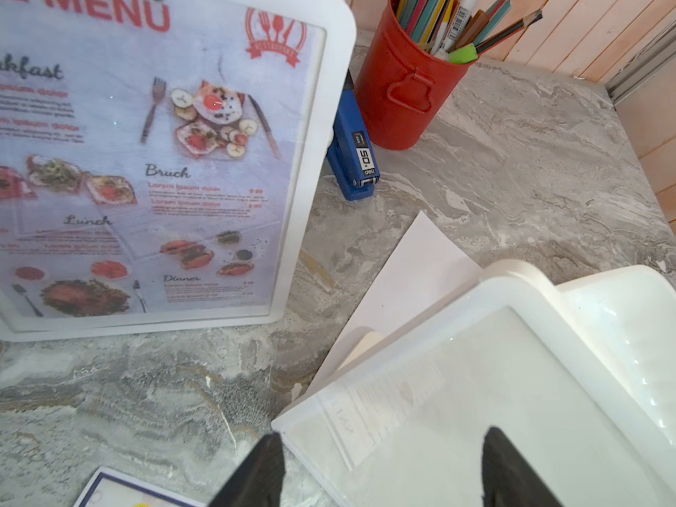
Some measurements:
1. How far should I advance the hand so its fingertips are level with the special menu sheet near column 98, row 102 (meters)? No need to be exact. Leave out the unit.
0.07
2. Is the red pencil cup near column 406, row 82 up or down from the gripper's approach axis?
up
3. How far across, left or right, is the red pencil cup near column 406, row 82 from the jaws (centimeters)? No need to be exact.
right 2
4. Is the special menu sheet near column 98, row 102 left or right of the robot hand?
left
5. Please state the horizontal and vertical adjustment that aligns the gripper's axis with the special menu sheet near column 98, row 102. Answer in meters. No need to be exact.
left 0.10, up 0.07
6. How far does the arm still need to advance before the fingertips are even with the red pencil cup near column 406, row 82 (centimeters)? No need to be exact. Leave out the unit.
27
